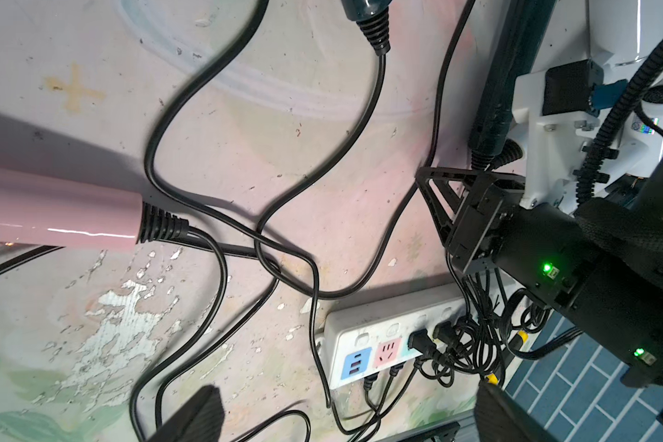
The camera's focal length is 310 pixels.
Is the white power strip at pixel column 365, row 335 on the left or right of the gripper as seen in the photo?
Answer: Right.
The white power strip: how far in front of the fingers, along the direction the hand points, in m?
Answer: Roughly 0.17m.
